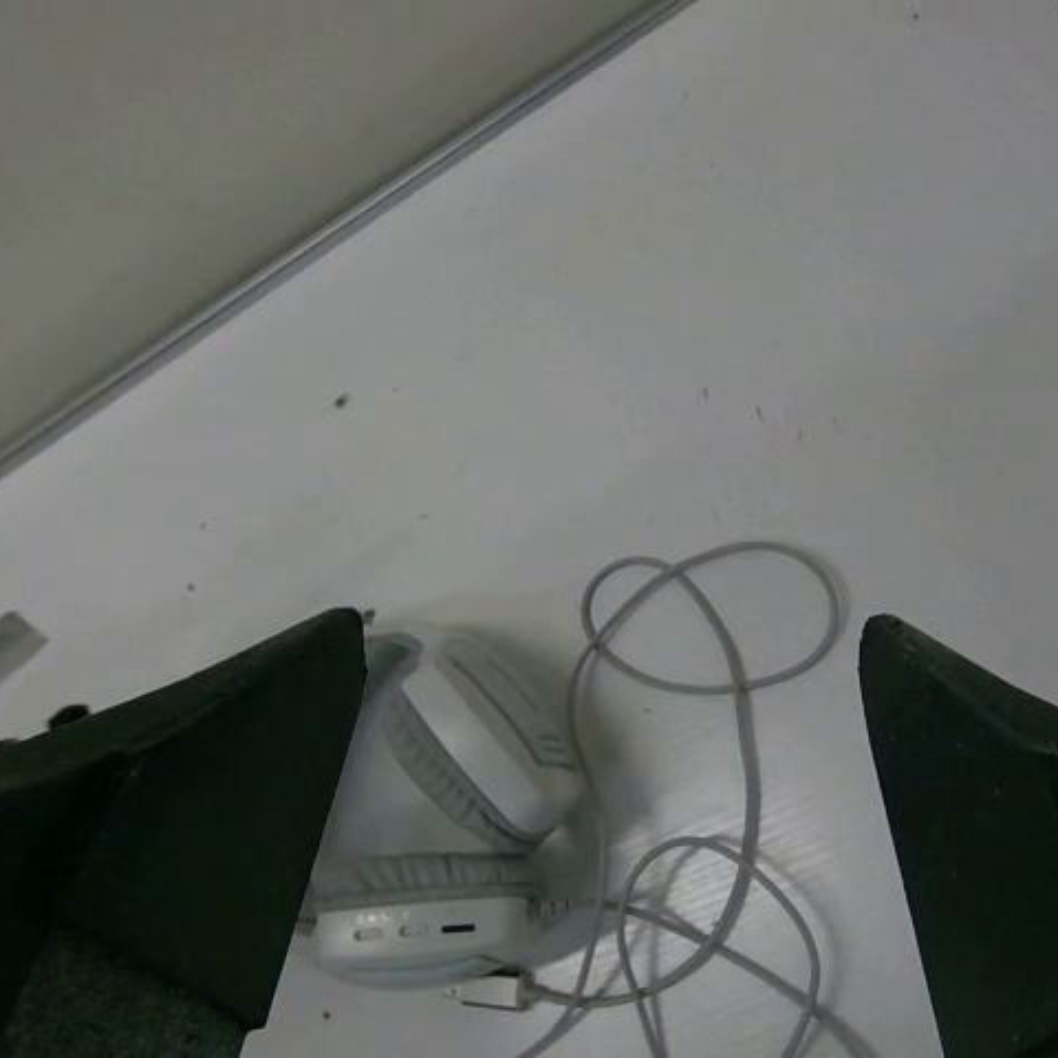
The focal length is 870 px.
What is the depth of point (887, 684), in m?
0.133
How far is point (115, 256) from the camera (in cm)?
68.1
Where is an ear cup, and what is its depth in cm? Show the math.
Position in the image: (433, 770)
Edge pixels: (382, 712), (523, 851)
Size in pixels = √((523 − 382)² + (851 − 712)²) = 198 px
Actual size ≈ 9.4 cm
Distance = focal length × actual size ÷ size in pixels = 870 × 9.4 ÷ 198 = 41.3 cm
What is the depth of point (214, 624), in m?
0.597
